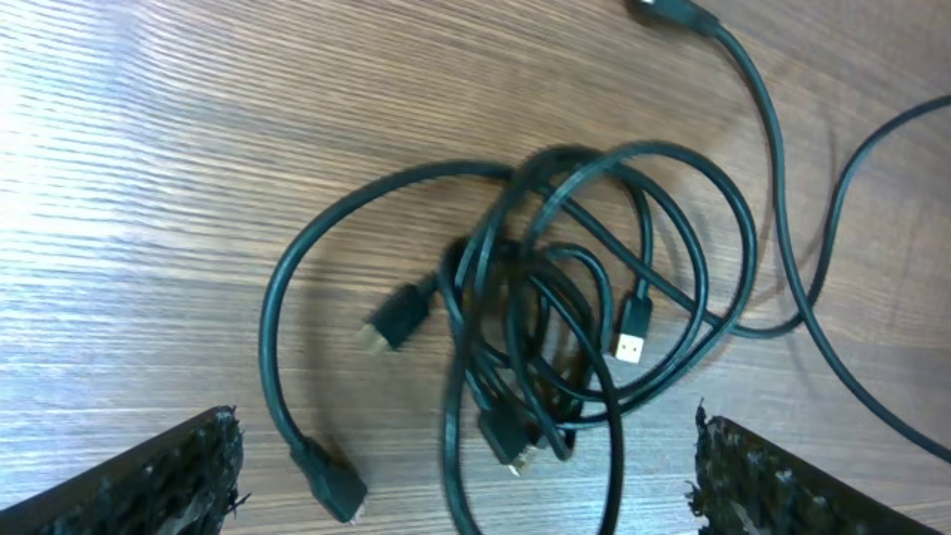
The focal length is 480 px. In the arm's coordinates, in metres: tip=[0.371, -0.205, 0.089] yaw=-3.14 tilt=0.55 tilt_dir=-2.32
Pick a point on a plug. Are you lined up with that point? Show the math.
Plug: pixel (639, 306)
Going straight down, the gripper lands at: (377, 341)
Gap right in the picture ~ 0.121 m
Gap up in the picture ~ 0.009 m
Picture right, in the arm's axes = (cos(yaw), sin(yaw)) = (cos(-3.14), sin(-3.14)) = (-1.000, -0.002)
Picture up, in the arm's axes = (-sin(yaw), cos(yaw)) = (0.002, -1.000)
Move = gap right * picture right + gap up * picture up = 0.121 * (-1.000, -0.002) + 0.009 * (0.002, -1.000) = (-0.121, -0.009) m
Target = tip + move = (0.371, -0.205) + (-0.121, -0.009) = (0.250, -0.214) m
Distance to move = sqrt((-0.121)**2 + (-0.009)**2) = 0.121 m
Lined up (within 0.02 m)? 0.121 >= 0.02, so no
